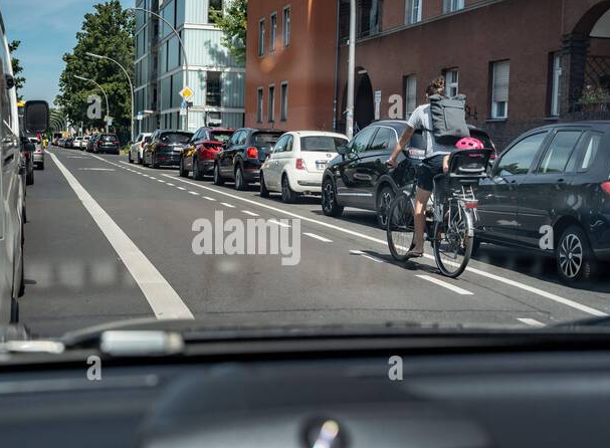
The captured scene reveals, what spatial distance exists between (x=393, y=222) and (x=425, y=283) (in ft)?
7.29

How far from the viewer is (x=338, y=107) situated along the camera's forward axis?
131 ft

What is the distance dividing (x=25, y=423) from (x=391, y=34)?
34193mm

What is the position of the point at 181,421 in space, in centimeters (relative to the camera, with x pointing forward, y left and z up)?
(157, 19, -30)

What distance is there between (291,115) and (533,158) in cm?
3287

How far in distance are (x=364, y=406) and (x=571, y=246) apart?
30.9 feet

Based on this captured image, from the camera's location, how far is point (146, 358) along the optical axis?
5.67 feet

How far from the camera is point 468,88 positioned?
2895 centimetres

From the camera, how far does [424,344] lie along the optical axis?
1.87 meters

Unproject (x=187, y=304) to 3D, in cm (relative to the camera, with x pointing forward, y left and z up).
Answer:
(832, 94, -64)

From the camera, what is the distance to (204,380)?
5.55ft

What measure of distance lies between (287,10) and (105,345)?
148 ft

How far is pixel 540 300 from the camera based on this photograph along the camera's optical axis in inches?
362

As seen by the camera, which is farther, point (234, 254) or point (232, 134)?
point (232, 134)

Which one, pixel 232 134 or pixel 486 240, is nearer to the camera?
pixel 486 240

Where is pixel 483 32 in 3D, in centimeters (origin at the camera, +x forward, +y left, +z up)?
(2836, -469, 502)

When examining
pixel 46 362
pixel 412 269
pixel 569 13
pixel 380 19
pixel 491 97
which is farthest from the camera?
pixel 380 19

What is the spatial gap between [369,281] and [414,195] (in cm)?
199

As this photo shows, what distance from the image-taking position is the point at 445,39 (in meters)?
30.8

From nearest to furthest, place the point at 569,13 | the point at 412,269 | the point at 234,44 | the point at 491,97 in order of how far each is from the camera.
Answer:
1. the point at 412,269
2. the point at 569,13
3. the point at 491,97
4. the point at 234,44

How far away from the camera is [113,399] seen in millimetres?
1623

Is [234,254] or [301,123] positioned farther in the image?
[301,123]

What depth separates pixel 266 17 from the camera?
4956 centimetres
